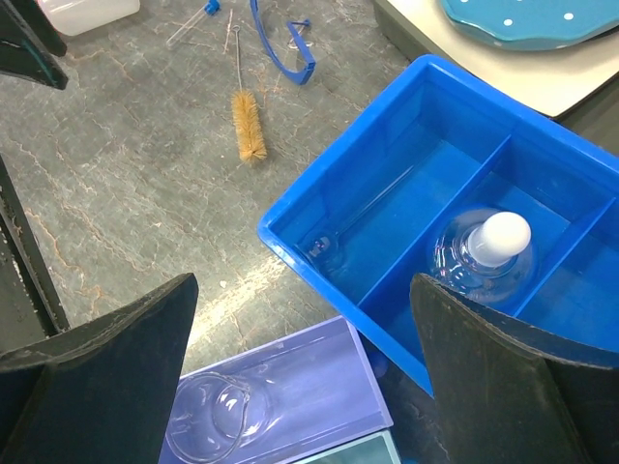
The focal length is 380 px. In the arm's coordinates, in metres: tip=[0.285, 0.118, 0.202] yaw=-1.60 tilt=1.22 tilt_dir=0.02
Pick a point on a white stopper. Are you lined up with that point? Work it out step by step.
White stopper: at (504, 236)
Spot straight below the gripper: (330, 323)
Error right in the image ≈ 0.108 m
Error up in the image ≈ 0.042 m
Image right, in the arm's axes = (cos(yaw), sin(yaw)) = (cos(-1.60), sin(-1.60)) = (-0.029, -1.000)
Image up, in the arm's axes = (-sin(yaw), cos(yaw)) = (1.000, -0.029)
Move = error right × image right + error up × image up = 0.108 × (-0.029, -1.000) + 0.042 × (1.000, -0.029) = (0.039, -0.109) m
Target = tip + move = (0.285, 0.118) + (0.039, -0.109) = (0.324, 0.009) m
Distance to move = √(0.039² + (-0.109)²) = 0.116 m
Lined up (within 0.02 m)? 0.116 ≥ 0.02, so no
